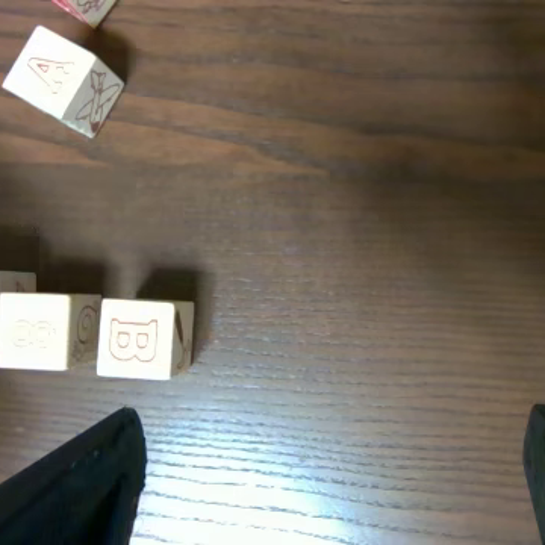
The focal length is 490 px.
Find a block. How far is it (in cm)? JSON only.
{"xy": [59, 76], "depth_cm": 19.9}
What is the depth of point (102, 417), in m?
0.221
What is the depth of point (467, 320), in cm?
21.7
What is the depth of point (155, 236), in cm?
22.4
